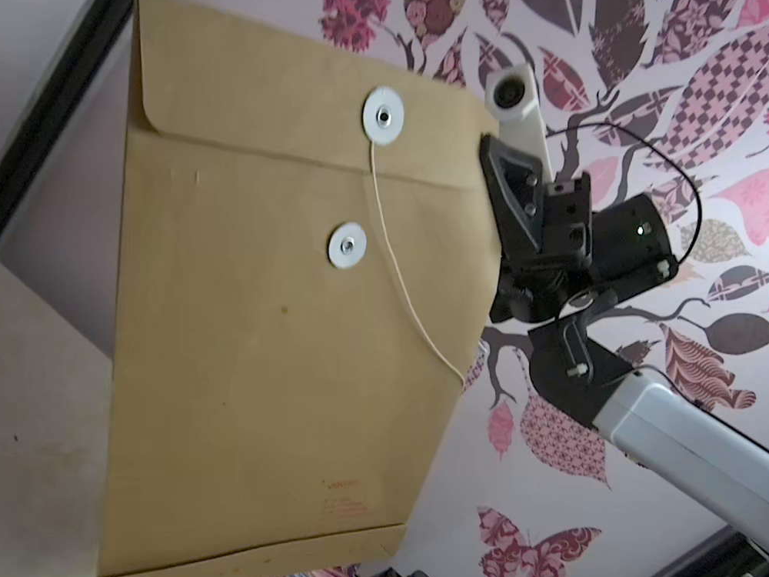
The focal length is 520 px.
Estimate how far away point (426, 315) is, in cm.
31.4
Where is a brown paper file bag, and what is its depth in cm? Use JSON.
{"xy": [284, 392], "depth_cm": 28.9}
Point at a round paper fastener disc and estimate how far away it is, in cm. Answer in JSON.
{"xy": [381, 107], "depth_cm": 25.5}
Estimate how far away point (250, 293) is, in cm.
25.5
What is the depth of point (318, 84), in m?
0.235
